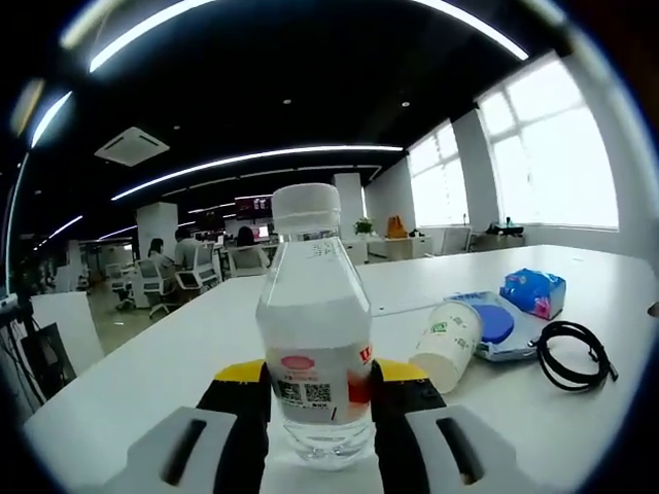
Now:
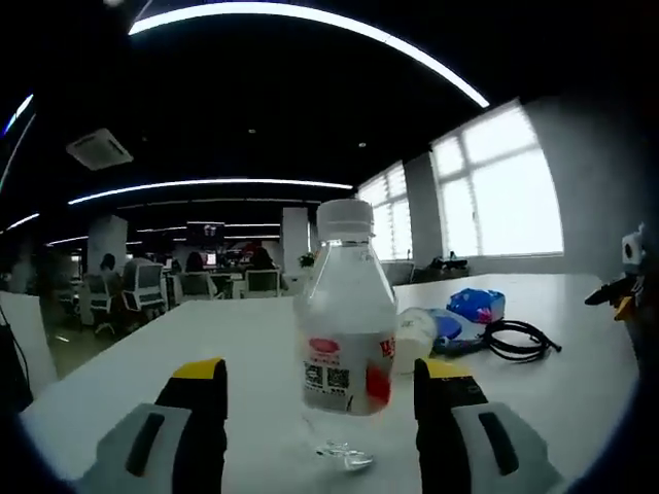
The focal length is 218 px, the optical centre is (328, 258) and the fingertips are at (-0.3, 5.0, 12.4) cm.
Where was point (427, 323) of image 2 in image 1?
[463, 326]
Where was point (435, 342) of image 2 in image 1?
[476, 349]
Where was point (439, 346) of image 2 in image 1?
[481, 353]
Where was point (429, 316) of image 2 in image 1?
[473, 310]
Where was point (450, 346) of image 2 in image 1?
[495, 357]
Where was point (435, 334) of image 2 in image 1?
[476, 340]
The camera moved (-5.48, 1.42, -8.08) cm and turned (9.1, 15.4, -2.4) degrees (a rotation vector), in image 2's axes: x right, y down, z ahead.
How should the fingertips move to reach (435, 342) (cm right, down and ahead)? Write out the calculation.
Match in image 1: (476, 349)
Lens distortion: too large to triangulate
Depth ≈ 30.4 cm
Right of the camera ≈ 17.2 cm
Down from the camera ≈ 13.6 cm
Offset = (right, down, depth) - fingertips = (17.2, 13.6, 30.4) - (-0.3, 5.0, 12.4) = (17.5, 8.6, 18.0) cm
Between the fingers? no
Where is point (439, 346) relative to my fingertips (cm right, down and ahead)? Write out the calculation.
Match in image 1: (481, 353)
Lens distortion: too large to triangulate
Depth ≈ 29.5 cm
Right of the camera ≈ 17.6 cm
Down from the camera ≈ 14.1 cm
Offset = (right, down, depth) - fingertips = (17.6, 14.1, 29.5) - (-0.3, 5.0, 12.4) = (17.9, 9.1, 17.1) cm
Between the fingers? no
